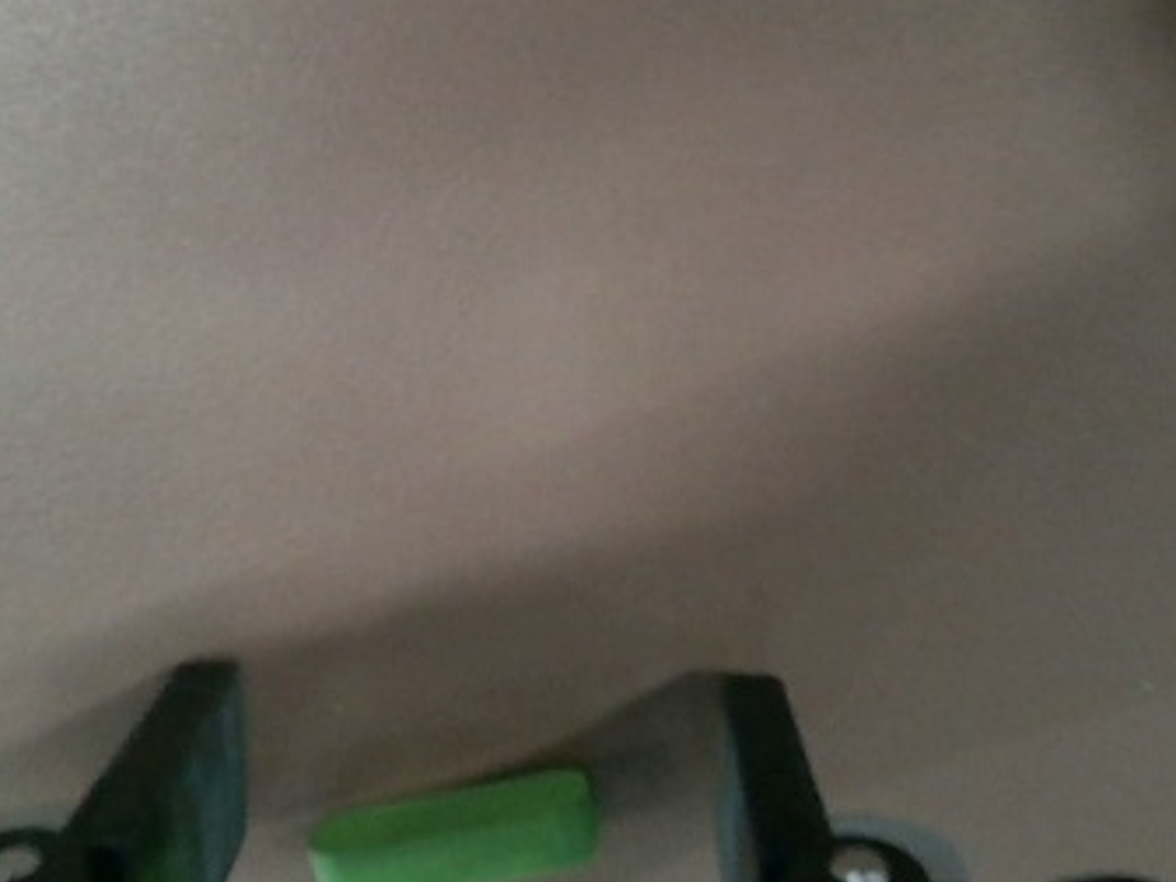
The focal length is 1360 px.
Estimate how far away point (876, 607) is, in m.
0.155
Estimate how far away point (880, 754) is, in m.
0.159
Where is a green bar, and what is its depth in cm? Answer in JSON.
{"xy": [456, 841], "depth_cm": 15.1}
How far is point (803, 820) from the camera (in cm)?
12.3
